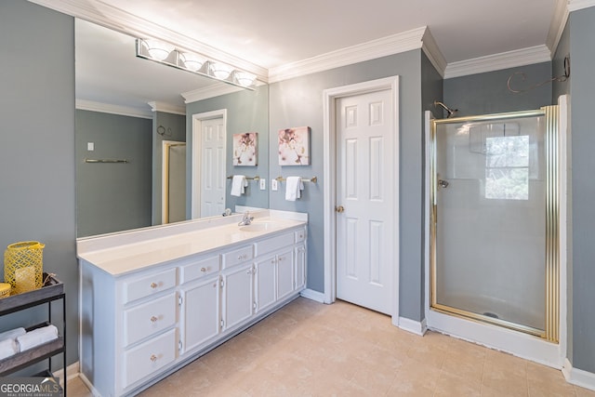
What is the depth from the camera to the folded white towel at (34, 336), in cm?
153.3
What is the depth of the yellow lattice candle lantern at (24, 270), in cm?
155.7
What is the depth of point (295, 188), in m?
3.059
